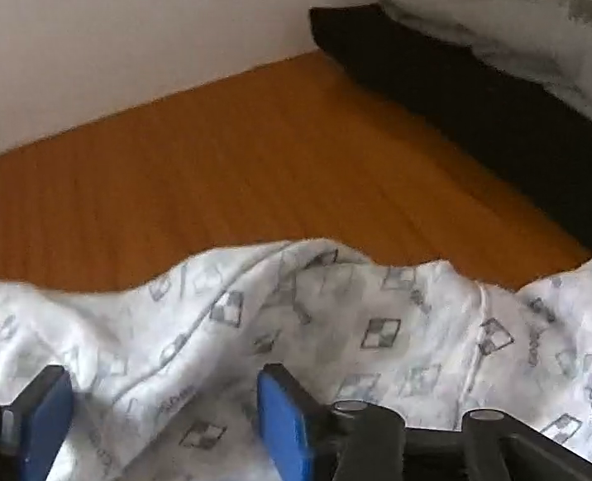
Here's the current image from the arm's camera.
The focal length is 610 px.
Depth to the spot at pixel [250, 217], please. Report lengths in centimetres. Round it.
Approximately 25 cm
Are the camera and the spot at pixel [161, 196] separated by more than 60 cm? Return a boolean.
False
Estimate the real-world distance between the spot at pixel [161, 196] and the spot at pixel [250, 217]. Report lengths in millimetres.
Approximately 45 mm
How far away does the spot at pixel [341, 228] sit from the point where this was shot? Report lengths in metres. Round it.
Approximately 0.24 m
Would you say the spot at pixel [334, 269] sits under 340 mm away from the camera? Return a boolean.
True
